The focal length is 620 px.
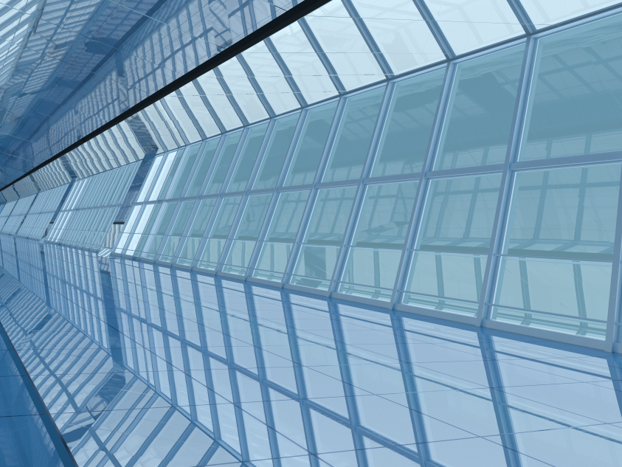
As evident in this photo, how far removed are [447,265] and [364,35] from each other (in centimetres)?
4077

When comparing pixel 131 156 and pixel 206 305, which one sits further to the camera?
pixel 131 156

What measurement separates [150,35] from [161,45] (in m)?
0.36

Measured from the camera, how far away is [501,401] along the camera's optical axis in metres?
4.67

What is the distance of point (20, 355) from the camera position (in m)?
5.12

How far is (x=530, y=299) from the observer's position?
5266 cm

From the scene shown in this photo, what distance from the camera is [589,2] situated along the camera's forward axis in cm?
812

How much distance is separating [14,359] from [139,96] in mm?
8617

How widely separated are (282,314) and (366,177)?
4.86 metres

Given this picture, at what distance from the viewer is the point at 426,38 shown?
9.41 m

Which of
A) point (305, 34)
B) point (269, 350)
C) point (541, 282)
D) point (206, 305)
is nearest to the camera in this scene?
point (269, 350)

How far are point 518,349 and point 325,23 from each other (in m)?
4.28

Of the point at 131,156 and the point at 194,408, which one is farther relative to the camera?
the point at 131,156

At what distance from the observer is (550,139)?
178 feet

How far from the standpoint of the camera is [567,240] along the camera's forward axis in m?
54.4

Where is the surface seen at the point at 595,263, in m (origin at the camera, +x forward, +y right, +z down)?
(55.29, 23.60, 2.21)

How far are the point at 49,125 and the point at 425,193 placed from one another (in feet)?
39.5

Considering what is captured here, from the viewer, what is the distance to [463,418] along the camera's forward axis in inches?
163

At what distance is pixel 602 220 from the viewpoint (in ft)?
183

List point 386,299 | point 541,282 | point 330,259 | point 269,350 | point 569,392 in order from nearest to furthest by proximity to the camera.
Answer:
point 569,392 < point 269,350 < point 330,259 < point 386,299 < point 541,282

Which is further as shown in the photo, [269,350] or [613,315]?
[613,315]

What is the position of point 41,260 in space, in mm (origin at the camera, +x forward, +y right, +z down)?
(19477, -7901, 732)

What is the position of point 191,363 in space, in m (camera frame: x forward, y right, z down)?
(5.26, -0.90, 0.92)
